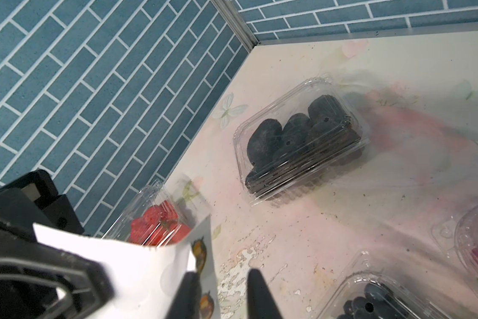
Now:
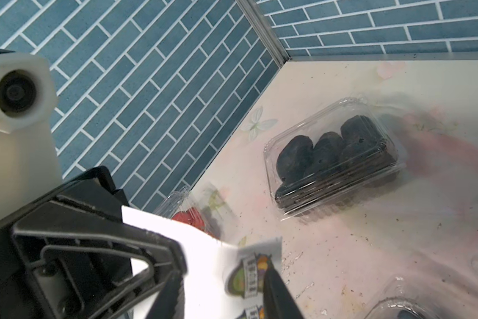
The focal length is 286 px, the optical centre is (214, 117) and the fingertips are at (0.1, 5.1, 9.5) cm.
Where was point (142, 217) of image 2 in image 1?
[58, 236]
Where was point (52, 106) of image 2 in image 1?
out of view
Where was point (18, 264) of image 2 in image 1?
out of view
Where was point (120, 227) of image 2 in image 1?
[33, 248]
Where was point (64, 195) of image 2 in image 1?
out of view
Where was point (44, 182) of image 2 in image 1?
out of view
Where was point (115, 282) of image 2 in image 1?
[45, 305]
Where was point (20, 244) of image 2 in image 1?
out of view
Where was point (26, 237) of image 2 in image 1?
out of view
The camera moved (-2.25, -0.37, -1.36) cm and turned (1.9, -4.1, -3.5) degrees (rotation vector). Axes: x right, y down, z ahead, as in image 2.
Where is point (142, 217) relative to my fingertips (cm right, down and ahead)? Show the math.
Same point in image 1: (58, 236)
Lens distortion: small
Corrected for the turn = (58, 236) rotated by (-1.9, 4.1, 3.5) degrees = (75, 234)
Shift in x = 75 - 142 = -67 px
Pixels from centre = 75 - 214 = -139 px
Depth = (focal length · move right - pixels from centre · move ahead) / shift = (286 · (-2.25) - (-139) · (-1.36)) / (-67) = (-643.5 - 189.04) / (-67) = -832.54 / (-67) = 12.4 cm
Right of the camera ≈ -3.1 cm
Down from the camera ≈ 4.1 cm
Offset = (right, down, depth) - fingertips = (-3.1, 4.1, 12.4) - (0.1, 5.1, 9.5) = (-3.2, -1.0, 2.9) cm
Is that point where the fingertips would close? no
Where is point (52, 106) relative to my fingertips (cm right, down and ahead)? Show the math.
Same point in image 1: out of view, so can't triangulate
Depth ≈ 14.4 cm
Right of the camera = (x - centre x) · depth / focal length = (52 - 214) · 14.4 / 286 = -8.2 cm
Down from the camera = (y - centre y) · depth / focal length = (106 - 117) · 14.4 / 286 = -0.6 cm
Offset = (right, down, depth) - fingertips = (-8.2, -0.6, 14.4) - (0.1, 5.1, 9.5) = (-8.3, -5.7, 4.9) cm
Is that point where the fingertips would close? no
